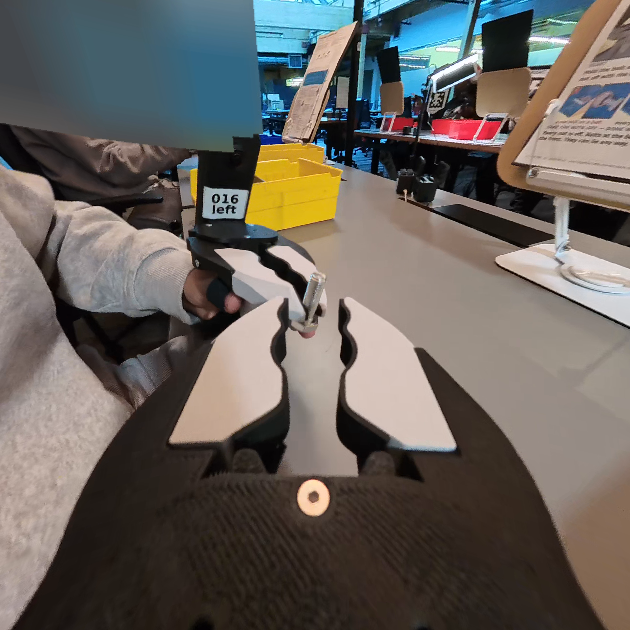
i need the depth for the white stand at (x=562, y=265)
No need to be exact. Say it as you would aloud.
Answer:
forty-two centimetres
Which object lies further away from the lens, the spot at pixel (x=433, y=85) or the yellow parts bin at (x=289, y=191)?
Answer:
the spot at pixel (x=433, y=85)
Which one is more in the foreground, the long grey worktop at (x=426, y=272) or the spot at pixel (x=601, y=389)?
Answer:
the spot at pixel (x=601, y=389)
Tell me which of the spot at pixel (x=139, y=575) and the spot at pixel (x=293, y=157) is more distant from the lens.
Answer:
the spot at pixel (x=293, y=157)
